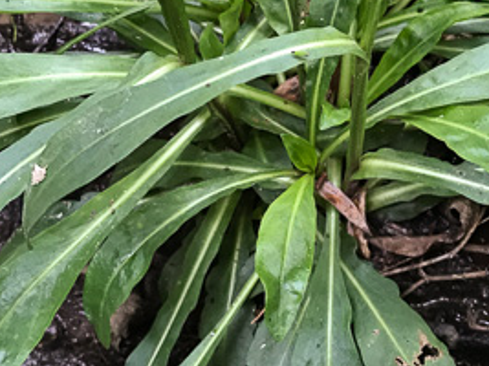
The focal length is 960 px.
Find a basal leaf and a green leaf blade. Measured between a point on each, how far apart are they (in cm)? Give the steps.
Basal leaf: at (19, 306), depth: about 46.5 cm
Green leaf blade: at (160, 110), depth: about 43.0 cm
Gap across the image: about 11.8 cm
Depth gap = 46.5 - 43.0 = 3.5 cm
Total distance = sqrt(gap across the image^2 + depth gap^2) = sqrt(11.8^2 + 3.5^2) = 12.3 cm
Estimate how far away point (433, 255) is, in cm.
55.6
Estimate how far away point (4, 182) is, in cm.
50.9
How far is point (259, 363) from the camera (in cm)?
51.5
